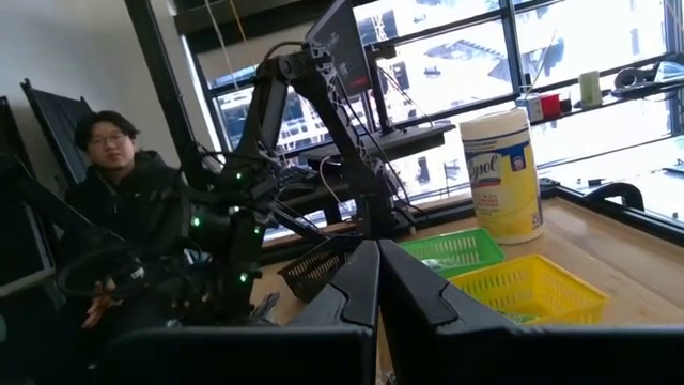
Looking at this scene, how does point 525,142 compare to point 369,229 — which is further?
point 369,229

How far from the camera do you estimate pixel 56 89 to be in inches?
93.44

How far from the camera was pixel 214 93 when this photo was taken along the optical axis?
3227mm

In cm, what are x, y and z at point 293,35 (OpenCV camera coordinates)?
(-48.1, -135.8, 298.6)

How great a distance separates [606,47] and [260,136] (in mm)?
3829

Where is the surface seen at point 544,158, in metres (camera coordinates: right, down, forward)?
(1.819, -0.324, 3.226)

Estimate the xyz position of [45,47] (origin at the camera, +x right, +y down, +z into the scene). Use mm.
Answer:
(-2094, -1004, 2375)

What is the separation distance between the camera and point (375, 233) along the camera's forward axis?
0.728 m

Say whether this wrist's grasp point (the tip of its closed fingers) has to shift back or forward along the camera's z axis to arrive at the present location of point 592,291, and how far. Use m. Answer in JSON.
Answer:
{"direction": "forward", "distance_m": 0.207}

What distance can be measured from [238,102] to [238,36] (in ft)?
1.843

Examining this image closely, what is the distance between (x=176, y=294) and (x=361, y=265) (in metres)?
0.351

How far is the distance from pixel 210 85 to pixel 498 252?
3239mm

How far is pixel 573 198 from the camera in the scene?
2.141 ft

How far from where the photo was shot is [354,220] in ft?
2.800

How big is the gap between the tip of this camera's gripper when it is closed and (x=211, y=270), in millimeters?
341

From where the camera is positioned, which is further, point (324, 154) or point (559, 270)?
point (324, 154)

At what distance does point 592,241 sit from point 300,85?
0.509m

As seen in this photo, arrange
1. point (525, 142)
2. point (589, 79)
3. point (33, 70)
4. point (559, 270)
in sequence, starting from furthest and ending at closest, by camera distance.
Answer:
point (33, 70) → point (589, 79) → point (525, 142) → point (559, 270)

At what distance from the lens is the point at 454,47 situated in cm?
329.2

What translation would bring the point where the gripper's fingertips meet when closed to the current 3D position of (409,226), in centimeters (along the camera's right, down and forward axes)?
(11.5, 4.9, 61.1)

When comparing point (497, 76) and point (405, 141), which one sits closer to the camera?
point (405, 141)

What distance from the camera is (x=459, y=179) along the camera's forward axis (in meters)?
3.318

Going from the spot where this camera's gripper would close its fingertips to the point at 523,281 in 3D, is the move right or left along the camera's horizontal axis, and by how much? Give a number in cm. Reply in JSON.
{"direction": "right", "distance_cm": 19.2}

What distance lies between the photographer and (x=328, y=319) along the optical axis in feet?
0.197

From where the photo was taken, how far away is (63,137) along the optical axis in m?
2.145

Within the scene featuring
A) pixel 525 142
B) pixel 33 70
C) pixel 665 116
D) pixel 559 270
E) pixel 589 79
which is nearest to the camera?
pixel 559 270

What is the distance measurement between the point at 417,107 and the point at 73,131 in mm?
2786
